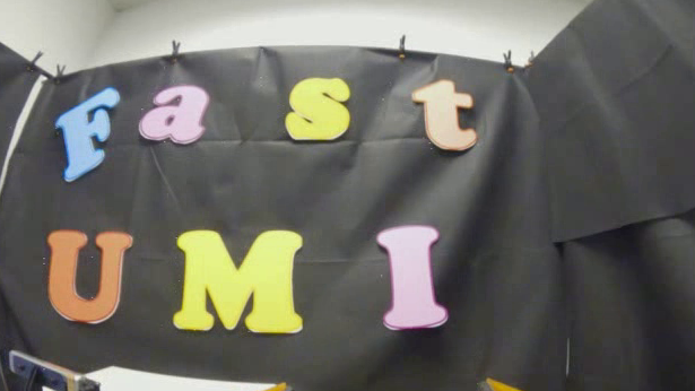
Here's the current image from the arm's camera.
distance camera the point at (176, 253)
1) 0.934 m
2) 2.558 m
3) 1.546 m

1)

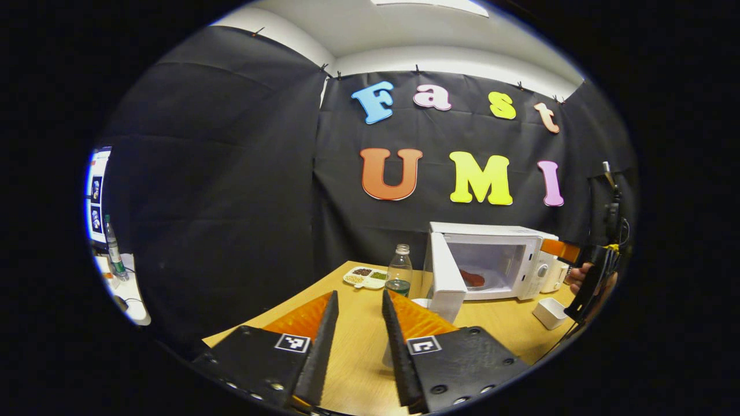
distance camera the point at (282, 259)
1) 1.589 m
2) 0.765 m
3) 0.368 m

2)

